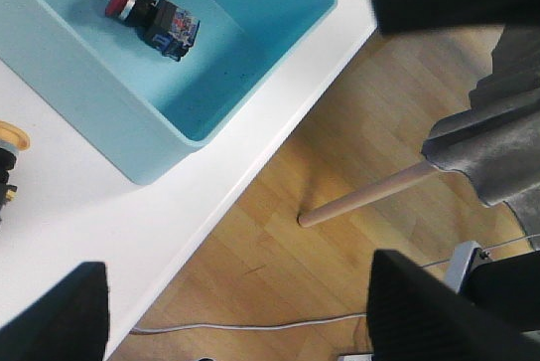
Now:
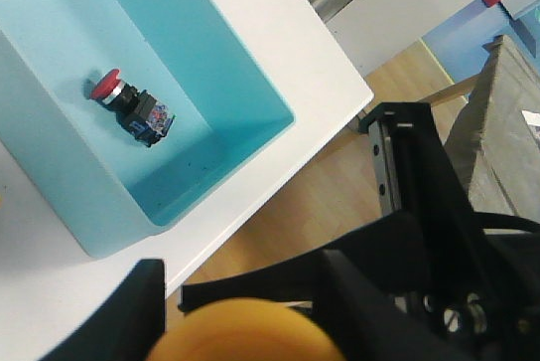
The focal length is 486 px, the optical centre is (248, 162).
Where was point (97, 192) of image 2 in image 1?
[125, 115]
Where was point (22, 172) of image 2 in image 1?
[49, 107]
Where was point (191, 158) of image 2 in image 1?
[226, 67]
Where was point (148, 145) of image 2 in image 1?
[177, 59]
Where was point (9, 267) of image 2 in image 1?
[55, 205]
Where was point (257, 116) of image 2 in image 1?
[292, 6]
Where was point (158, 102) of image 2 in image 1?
[178, 9]
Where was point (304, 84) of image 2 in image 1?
out of view
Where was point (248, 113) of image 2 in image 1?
[281, 5]
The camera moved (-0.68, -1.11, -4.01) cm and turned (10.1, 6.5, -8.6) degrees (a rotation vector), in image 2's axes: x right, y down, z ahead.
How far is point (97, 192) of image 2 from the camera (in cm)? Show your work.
Match in image 1: (125, 115)
Lens distortion: small
Without the rotation = (125, 115) rotated by (-10.1, -6.5, 8.6) degrees = (67, 178)
Shift in x = 67 - 97 = -30 px
Pixels from centre = 67 - 248 = -181 px
Depth = (focal length × move right - pixels from centre × move ahead) / shift = (486 × (-0.68) - (-181) × (-4.01)) / (-30) = (-330.48 - 725.81) / (-30) = -1056.29 / (-30) = 35.2 cm
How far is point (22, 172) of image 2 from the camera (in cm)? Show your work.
Match in image 1: (49, 107)
Lens distortion: small
Without the rotation = (49, 107) rotated by (-10.1, -6.5, 8.6) degrees = (-12, 157)
Shift in x = -12 - 22 = -34 px
Pixels from centre = -12 - 248 = -260 px
Depth = (focal length × move right - pixels from centre × move ahead) / shift = (486 × (-0.68) - (-260) × (-4.01)) / (-34) = (-330.48 - 1042.6) / (-34) = -1373.08 / (-34) = 40.4 cm
